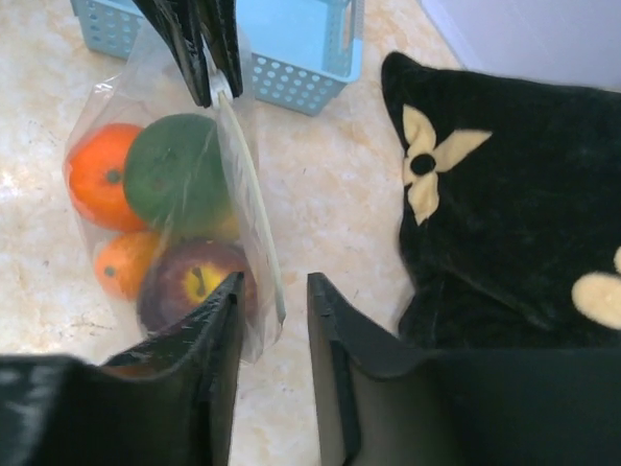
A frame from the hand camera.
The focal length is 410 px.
Moving the food located at (193, 280) over to the orange fruit located at (95, 163) requires a horizontal shift in the frame to the left.
In image coordinates, the gripper lies on the following side of the bag located at (160, 168): right.
In image terms, the vertical direction the food located at (193, 280) must move to reach the orange fruit located at (95, 163) is up.
